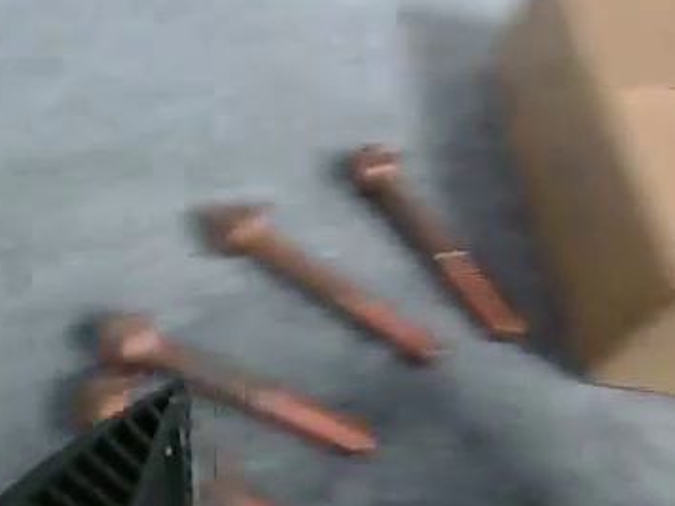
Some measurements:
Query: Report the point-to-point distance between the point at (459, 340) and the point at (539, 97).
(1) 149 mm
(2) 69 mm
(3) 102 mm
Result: (3)
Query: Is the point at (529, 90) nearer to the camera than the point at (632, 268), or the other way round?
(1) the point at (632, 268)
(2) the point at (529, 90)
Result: (1)
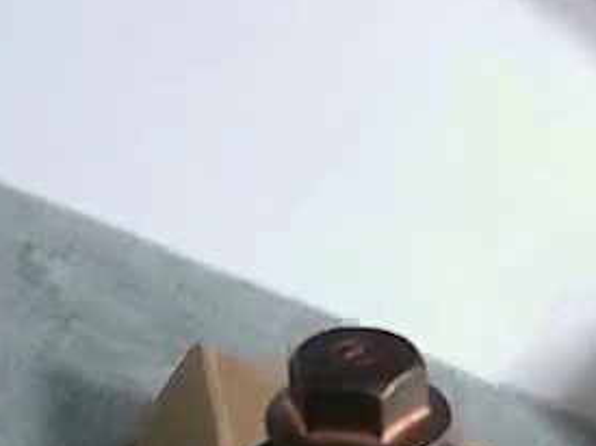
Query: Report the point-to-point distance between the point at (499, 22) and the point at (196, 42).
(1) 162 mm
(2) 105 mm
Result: (1)
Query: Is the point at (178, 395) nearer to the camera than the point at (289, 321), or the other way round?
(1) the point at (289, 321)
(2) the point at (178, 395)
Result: (2)
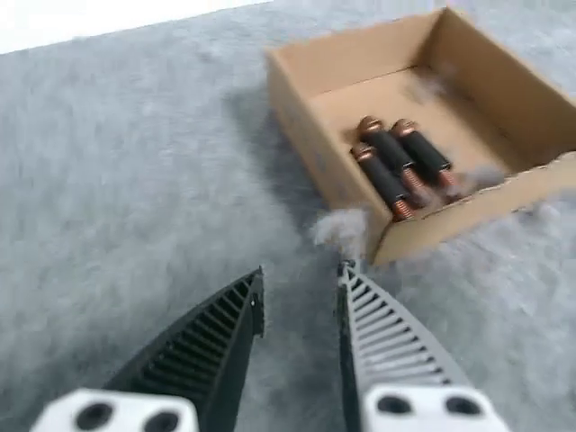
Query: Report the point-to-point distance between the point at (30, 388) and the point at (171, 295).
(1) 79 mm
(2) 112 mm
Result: (1)
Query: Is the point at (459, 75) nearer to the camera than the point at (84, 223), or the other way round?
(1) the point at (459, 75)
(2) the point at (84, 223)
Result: (2)
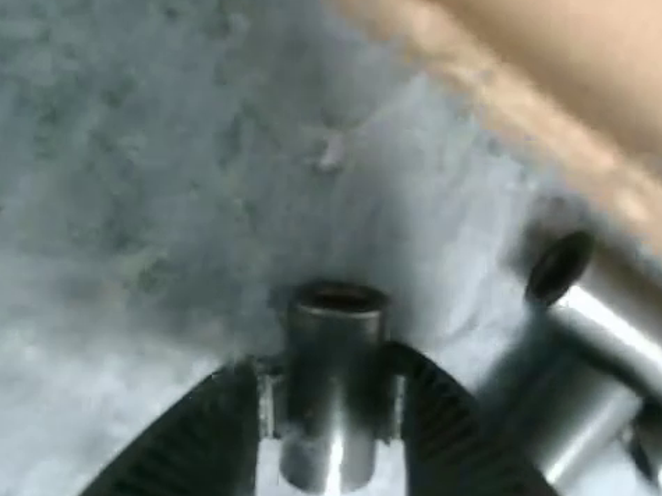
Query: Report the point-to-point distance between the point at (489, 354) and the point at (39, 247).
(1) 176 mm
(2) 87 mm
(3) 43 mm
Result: (2)
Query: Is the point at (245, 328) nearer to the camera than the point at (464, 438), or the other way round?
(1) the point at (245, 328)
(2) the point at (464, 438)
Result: (2)
